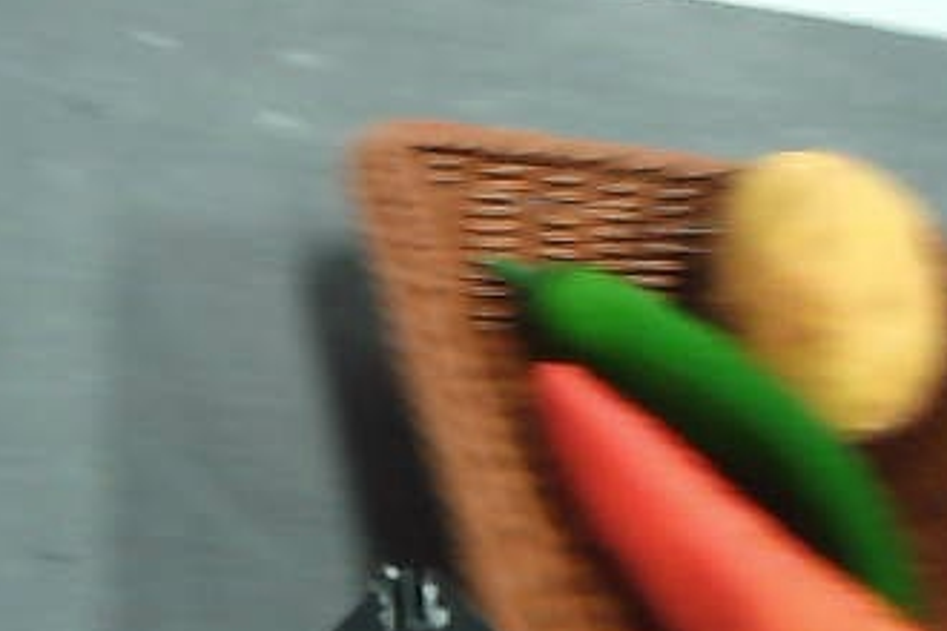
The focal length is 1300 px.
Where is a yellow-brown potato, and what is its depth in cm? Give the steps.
Pixel: (833, 273)
Endpoints: (738, 176), (939, 377)
Span in the image = √((939 − 738)² + (377 − 176)²) = 284 px
True span ≈ 8.0 cm
Distance from the camera = focal length × true span / span in the image = 1300 × 8.0 / 284 = 36.6 cm
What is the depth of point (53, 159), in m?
0.439
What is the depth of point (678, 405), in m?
0.357
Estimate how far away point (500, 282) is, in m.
0.396
